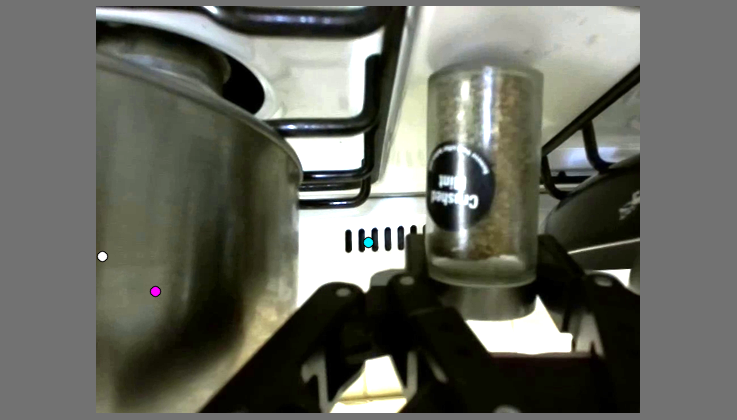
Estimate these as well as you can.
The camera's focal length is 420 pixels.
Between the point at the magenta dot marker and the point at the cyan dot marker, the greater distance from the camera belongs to the point at the cyan dot marker.
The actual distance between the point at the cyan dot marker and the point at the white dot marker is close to 10 in.
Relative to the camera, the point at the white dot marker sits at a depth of 4 in.
